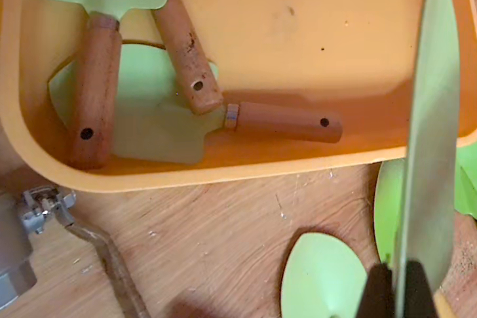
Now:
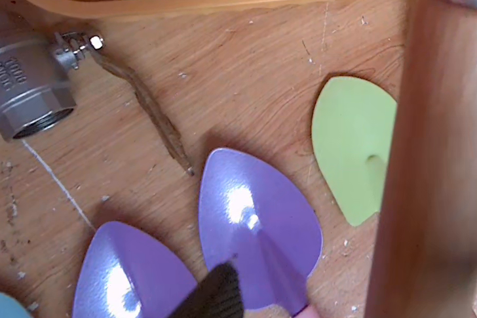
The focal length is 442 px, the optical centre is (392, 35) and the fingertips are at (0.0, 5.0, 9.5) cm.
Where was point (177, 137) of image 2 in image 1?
[144, 309]
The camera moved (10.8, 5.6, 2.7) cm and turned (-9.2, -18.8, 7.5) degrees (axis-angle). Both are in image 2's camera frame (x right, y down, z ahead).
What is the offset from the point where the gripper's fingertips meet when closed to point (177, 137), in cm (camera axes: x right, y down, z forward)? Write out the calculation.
Same point in image 1: (144, 309)
Lens distortion: small
With the camera's turn undone = (144, 309) rotated by (9.2, 18.8, -7.5) degrees = (347, 214)
Parallax in x = 347 − 177 = 170 px
Pixels from centre = 347 − 392 = -45 px
Depth = (focal length × move right − pixels from centre × move ahead) / parallax = (442 × 10.8 − (-45) × 2.7) / 170 = (4773.6 − (-121.5)) / 170 = 4895.1 / 170 = 28.8 cm
Right of the camera ≈ -14.0 cm
Down from the camera ≈ 6.3 cm
Offset = (right, down, depth) − fingertips = (-14.0, 6.3, 28.8) − (0.0, 5.0, 9.5) = (-14.0, 1.3, 19.3) cm
If I closed now, would that point be between the fingertips? no
